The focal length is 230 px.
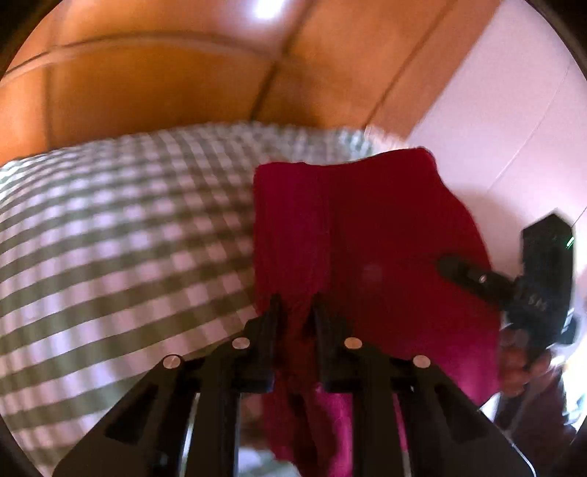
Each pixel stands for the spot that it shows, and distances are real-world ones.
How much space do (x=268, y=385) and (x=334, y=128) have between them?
57.8 centimetres

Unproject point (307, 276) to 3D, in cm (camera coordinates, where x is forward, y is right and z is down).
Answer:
(11.4, 0.8, 1.6)

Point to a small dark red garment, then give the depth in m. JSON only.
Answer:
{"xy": [371, 235], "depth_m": 0.135}

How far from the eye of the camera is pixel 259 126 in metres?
0.353

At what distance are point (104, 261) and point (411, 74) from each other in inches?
30.45

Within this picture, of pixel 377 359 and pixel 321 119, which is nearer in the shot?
pixel 377 359

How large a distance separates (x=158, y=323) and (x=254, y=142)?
274 mm

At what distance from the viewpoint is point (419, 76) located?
465 millimetres

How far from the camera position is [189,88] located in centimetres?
25.5

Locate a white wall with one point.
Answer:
[514, 110]

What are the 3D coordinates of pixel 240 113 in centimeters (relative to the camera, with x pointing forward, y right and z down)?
(35.2, -9.3, -23.7)

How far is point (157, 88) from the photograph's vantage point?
0.222 m

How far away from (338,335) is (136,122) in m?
0.371

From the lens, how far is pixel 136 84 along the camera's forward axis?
0.635 ft

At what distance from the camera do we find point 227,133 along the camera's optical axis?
0.971ft

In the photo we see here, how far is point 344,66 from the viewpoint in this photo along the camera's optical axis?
356 mm

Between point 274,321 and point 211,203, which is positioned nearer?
point 274,321

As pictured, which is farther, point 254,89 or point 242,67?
point 254,89

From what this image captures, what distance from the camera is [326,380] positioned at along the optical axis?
6.0 centimetres
